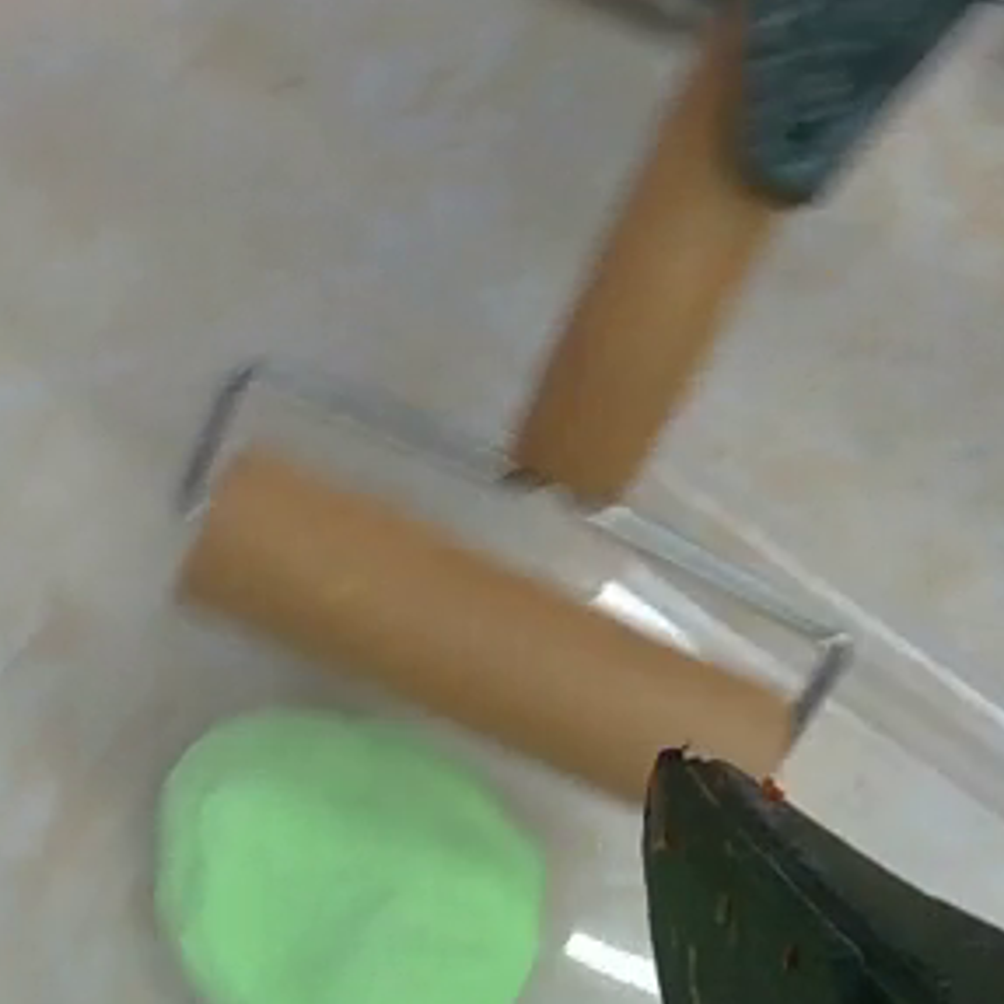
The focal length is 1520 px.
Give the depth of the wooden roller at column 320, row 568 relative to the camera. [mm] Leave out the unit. 245
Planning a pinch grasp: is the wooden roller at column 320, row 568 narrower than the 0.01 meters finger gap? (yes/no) No
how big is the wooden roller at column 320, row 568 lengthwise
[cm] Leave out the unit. 10.0
